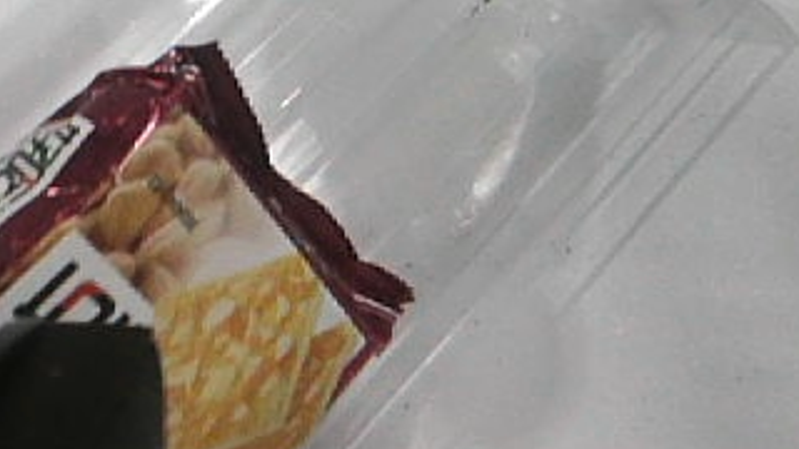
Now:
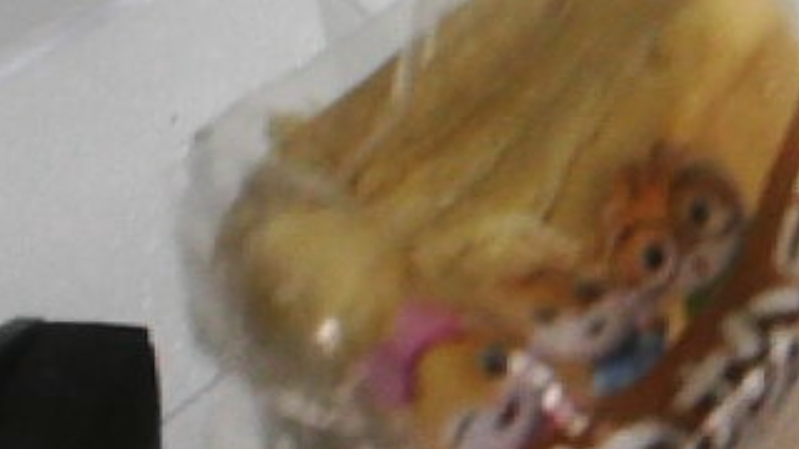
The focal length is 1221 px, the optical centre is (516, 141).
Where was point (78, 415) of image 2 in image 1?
on the gripper
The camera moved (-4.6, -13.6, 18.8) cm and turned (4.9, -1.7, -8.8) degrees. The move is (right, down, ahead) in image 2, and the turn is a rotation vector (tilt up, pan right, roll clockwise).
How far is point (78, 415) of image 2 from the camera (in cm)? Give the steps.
In image 1: it moves with the camera, so can't triangulate
Estimated depth: about 9.2 cm
